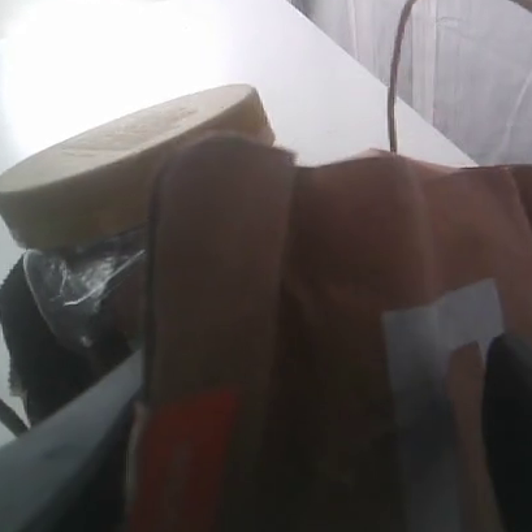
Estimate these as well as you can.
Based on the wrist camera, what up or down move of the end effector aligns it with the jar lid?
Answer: Up by 1.2 centimeters.
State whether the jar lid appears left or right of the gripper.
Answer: Left.
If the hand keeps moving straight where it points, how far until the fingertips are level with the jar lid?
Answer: 7.1 centimeters.
